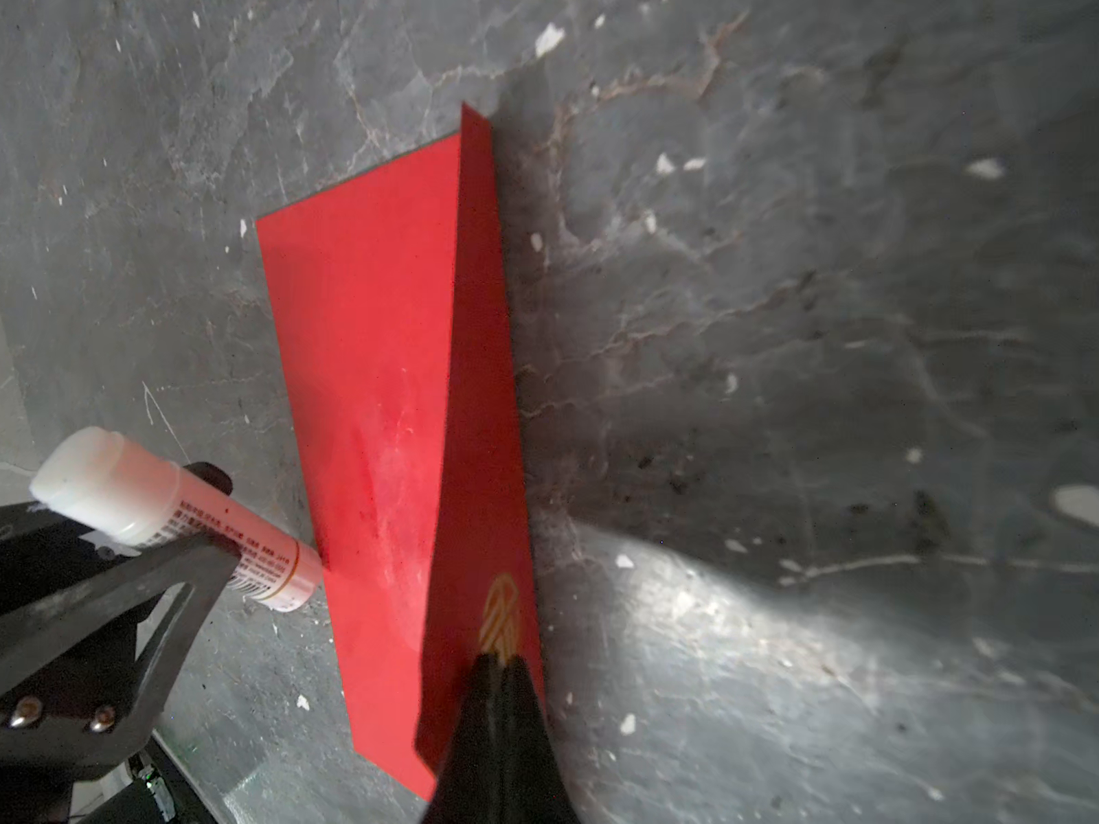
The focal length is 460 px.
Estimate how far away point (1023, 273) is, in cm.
6.8
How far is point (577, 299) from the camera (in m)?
0.108
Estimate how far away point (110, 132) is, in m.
0.229
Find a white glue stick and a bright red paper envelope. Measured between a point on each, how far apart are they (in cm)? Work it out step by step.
White glue stick: at (104, 482), depth ~ 12.2 cm
Bright red paper envelope: at (378, 255), depth ~ 13.9 cm
Gap in the image plane ~ 9.1 cm
Depth gap = 13.9 - 12.2 = 1.7 cm
Total distance = sqrt(gap in the image plane**2 + depth gap**2) = sqrt(9.1**2 + 1.7**2) = 9.3 cm
